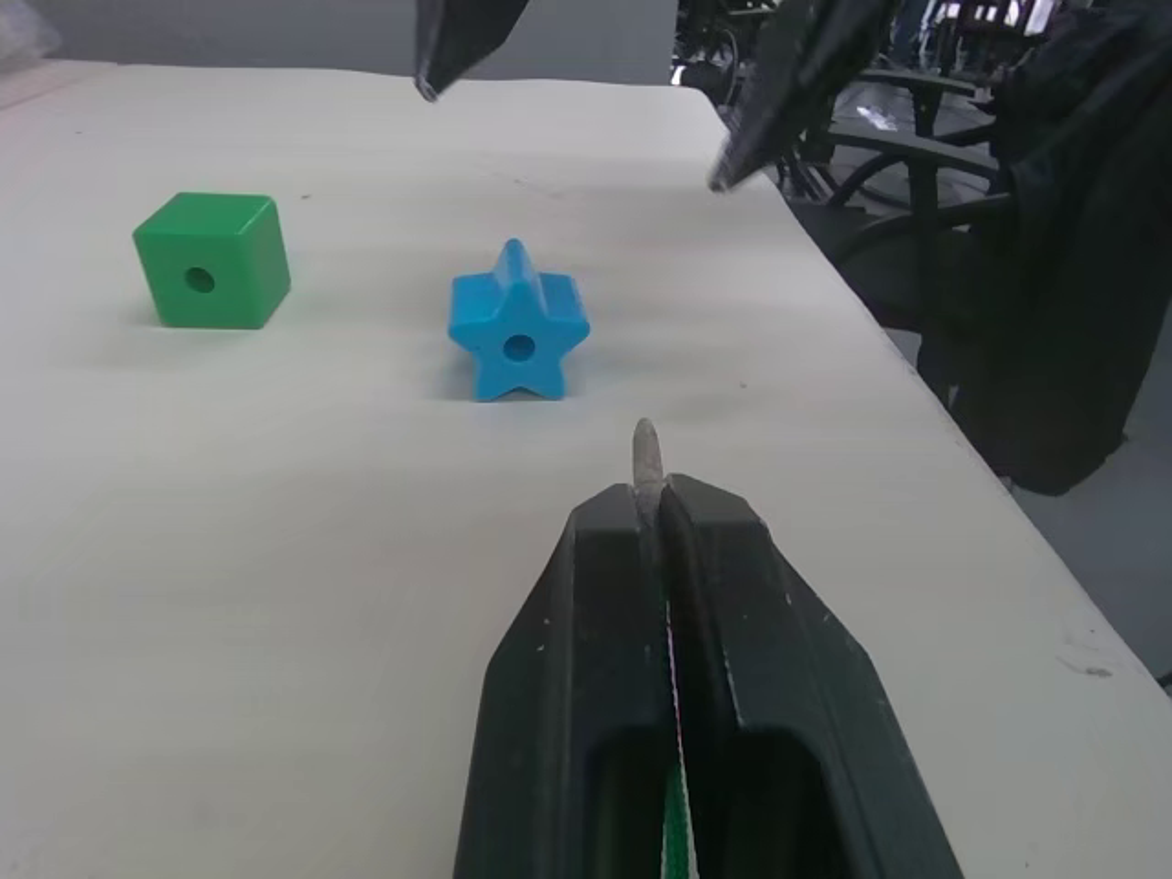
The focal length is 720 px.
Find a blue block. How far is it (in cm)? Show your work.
Location: (519, 319)
Endpoints: (494, 269), (551, 398)
Size in the image = √((551 − 494)² + (398 − 269)²) = 141 px
True size ≈ 3.6 cm
Depth = focal length × true size / size in the image = 720 × 3.6 / 141 = 18.4 cm
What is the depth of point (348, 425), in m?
0.171
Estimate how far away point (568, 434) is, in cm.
17.2
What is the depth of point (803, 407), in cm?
18.8
